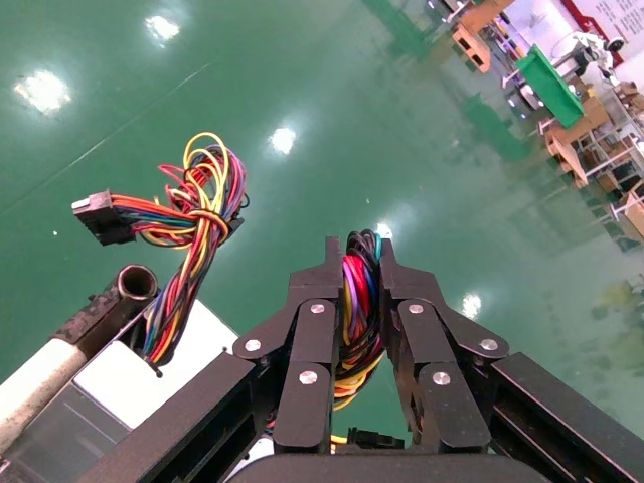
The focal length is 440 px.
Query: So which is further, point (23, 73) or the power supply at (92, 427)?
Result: point (23, 73)
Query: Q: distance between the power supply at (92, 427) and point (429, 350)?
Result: about 0.7ft
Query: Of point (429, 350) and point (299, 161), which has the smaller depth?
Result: point (429, 350)
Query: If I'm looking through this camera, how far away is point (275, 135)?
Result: about 6.5ft
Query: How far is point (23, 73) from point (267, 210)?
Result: about 3.0ft
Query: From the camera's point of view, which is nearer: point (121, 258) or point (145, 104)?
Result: point (121, 258)
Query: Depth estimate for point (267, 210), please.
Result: about 5.8ft
